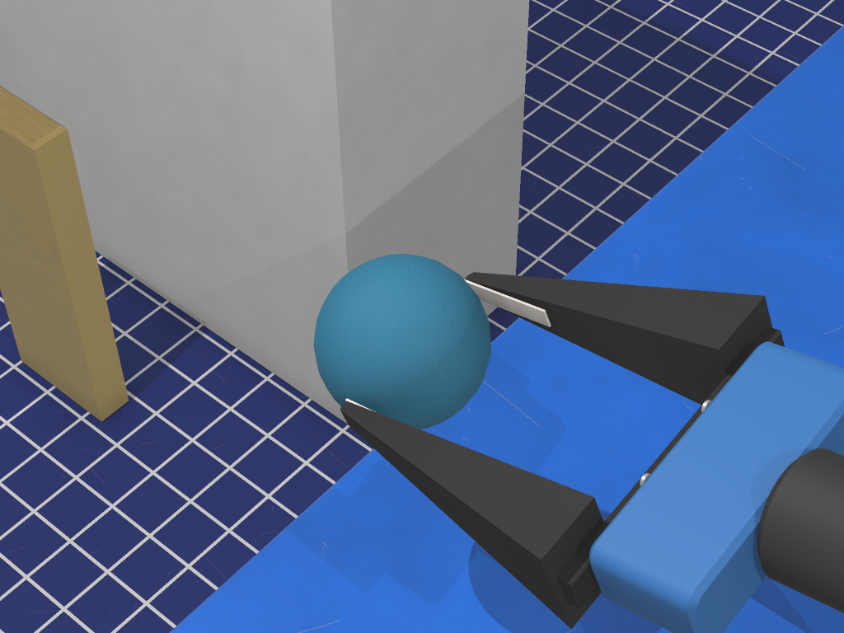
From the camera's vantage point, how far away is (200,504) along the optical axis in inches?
63.13

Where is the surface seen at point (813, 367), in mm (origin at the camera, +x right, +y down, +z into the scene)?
(125, 16, 507)

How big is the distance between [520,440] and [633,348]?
166mm

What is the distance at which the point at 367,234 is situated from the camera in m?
1.481

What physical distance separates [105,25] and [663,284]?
2.947 feet

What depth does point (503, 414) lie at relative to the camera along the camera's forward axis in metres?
0.723

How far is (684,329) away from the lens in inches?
21.01

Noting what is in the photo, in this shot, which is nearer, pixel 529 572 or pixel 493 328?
pixel 529 572

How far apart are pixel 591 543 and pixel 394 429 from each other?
0.305 feet

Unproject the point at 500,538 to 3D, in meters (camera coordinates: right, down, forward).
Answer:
(0.025, 0.071, 0.505)

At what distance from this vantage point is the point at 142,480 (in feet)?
5.332

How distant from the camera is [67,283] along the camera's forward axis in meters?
1.519

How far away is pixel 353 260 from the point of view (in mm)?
1483

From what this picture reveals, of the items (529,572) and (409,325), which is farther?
(409,325)

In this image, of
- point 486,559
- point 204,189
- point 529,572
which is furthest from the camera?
point 204,189

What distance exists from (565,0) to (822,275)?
4.764 feet

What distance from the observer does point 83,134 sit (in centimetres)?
169.3
